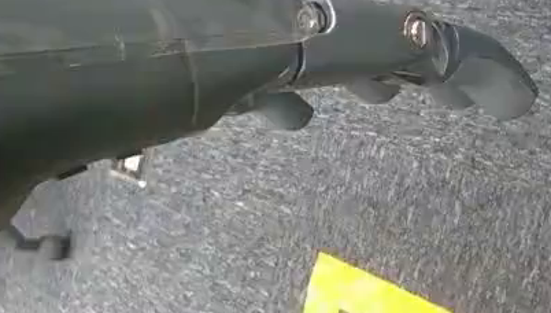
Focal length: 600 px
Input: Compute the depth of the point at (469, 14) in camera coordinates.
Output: Roughly 65.3 cm.
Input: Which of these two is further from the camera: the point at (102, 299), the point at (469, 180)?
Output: I'd go with the point at (102, 299).
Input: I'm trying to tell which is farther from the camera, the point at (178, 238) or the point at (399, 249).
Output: The point at (178, 238) is more distant.
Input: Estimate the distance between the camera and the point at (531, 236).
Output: About 56.4 cm.
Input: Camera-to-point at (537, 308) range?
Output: Close to 54.8 cm.
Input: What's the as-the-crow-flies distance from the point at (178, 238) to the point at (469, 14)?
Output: The distance is about 55.1 cm.
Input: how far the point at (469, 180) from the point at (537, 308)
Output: 15.2 cm
